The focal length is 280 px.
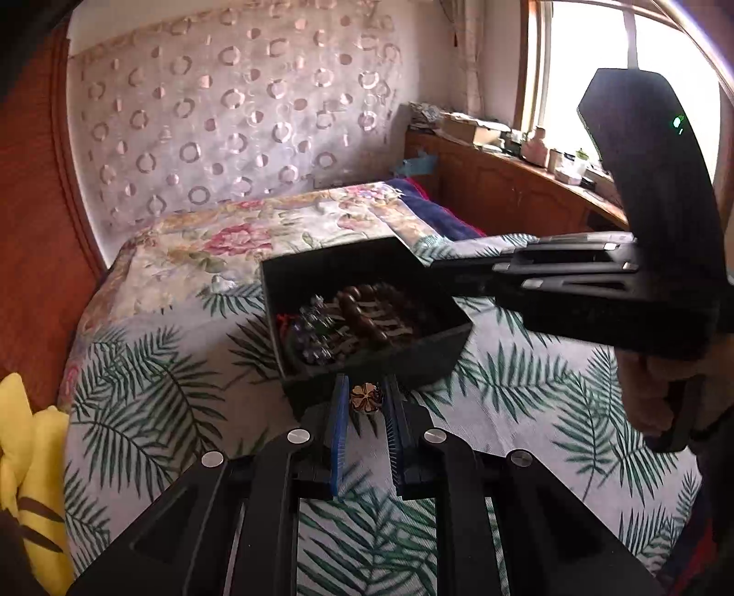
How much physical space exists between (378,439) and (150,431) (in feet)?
0.591

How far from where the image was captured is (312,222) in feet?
3.446

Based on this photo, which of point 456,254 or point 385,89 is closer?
point 456,254

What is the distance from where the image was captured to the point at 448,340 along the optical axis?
175 mm

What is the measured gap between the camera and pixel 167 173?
1.366 m

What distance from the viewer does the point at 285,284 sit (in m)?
0.240

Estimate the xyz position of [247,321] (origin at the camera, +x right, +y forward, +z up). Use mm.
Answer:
(-114, 252, -9)

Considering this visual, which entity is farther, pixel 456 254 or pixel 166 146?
pixel 166 146

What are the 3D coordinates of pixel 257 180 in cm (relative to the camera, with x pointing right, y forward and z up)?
(-76.3, 172.1, 91.8)

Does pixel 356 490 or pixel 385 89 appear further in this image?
pixel 385 89

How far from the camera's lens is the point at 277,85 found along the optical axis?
4.339 ft

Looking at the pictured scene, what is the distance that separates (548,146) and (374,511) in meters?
1.807

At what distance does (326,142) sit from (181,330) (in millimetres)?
1935

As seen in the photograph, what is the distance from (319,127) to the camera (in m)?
1.642

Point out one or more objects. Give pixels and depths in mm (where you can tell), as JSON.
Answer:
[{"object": "dark blue blanket", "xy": [431, 216], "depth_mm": 1119}, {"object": "yellow plush toy", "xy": [28, 463]}]

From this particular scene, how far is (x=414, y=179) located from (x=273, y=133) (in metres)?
1.005

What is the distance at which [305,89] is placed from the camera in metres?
1.416

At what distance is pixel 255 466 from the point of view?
0.209ft
